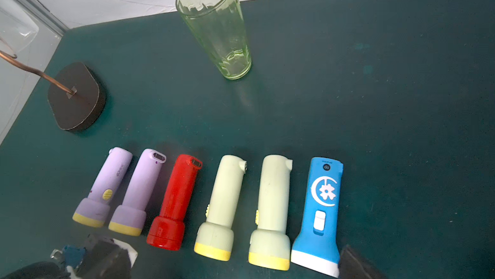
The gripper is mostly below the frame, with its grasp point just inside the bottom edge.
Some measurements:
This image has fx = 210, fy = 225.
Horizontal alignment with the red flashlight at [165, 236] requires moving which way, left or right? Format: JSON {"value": "left"}
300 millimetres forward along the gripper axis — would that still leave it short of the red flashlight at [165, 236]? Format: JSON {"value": false}
